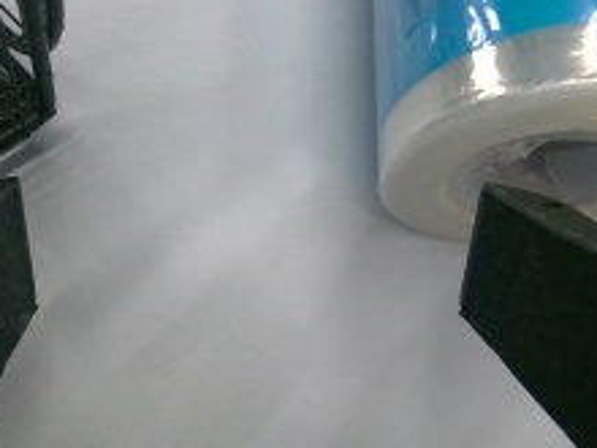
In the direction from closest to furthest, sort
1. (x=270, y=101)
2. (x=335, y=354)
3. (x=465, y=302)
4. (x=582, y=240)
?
(x=582, y=240) < (x=465, y=302) < (x=335, y=354) < (x=270, y=101)

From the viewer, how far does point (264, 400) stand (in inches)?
4.71

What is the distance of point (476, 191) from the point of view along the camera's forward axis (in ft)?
0.420

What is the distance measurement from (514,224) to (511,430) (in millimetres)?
59

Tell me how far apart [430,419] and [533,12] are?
3.19 inches

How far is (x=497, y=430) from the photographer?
132mm

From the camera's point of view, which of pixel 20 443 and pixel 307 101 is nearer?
pixel 20 443

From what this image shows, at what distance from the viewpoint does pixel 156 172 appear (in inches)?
5.26

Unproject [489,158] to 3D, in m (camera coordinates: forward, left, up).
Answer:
(0.116, -0.035, 0.012)

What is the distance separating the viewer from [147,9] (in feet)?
0.497

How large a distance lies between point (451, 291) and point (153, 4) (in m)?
0.105

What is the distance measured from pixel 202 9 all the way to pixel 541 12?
3.37 inches

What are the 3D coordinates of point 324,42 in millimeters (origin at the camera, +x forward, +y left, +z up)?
(162, -6, 49)

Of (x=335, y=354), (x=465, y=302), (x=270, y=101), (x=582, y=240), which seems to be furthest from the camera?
(x=270, y=101)

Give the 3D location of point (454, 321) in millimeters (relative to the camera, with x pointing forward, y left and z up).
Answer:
(140, -35, -22)

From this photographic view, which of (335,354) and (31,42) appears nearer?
(31,42)

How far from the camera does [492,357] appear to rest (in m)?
0.139

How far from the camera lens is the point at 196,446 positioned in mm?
112

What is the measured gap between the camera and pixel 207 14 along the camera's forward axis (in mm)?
156

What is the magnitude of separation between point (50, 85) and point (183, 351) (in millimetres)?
61

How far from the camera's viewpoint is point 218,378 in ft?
0.390

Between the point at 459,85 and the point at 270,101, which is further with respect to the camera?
the point at 270,101
